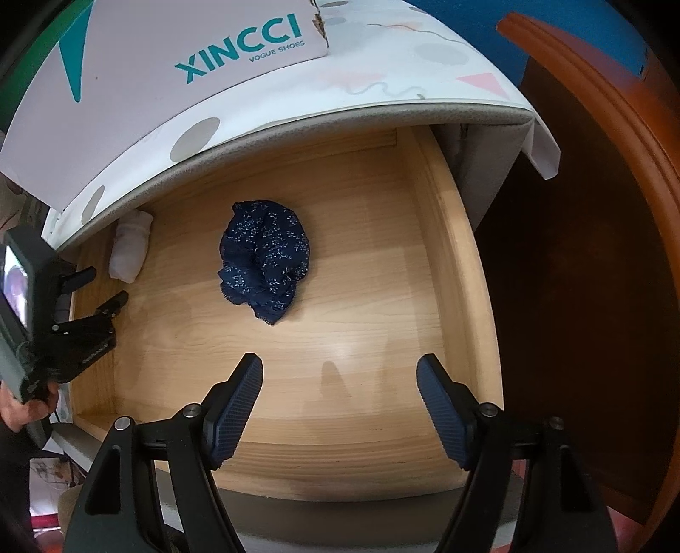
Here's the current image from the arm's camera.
<question>distance camera the point at [239, 255]
A: 20.5 cm
B: 41.7 cm</question>
<answer>A</answer>
<question>How far off is the point at [382, 136] from whoever took this picture?
A: 14.3 cm
B: 23.1 cm
C: 8.8 cm
D: 5.4 cm</question>
<answer>B</answer>
<question>Looking at this photo, what's the depth of the point at [217, 93]?
A: 11.2 cm
B: 23.6 cm
C: 50.0 cm</question>
<answer>A</answer>
